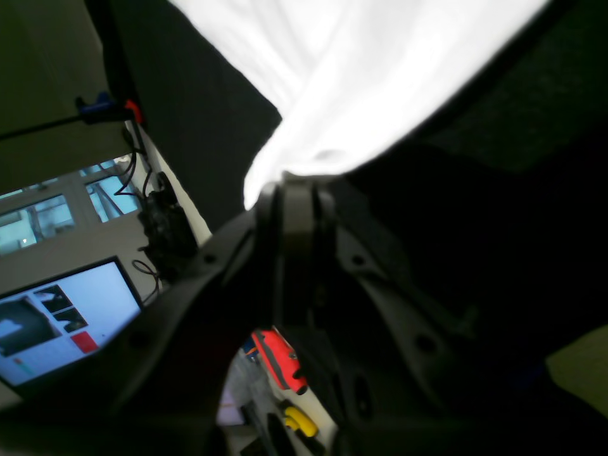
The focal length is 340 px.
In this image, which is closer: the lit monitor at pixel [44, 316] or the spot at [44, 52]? The spot at [44, 52] is closer.
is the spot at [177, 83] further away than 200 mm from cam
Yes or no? yes
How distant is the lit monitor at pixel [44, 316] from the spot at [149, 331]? They're about 1020 mm apart.
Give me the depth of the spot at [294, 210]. 103 mm, roughly.
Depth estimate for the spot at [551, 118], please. It's roughly 91 mm from the lens.
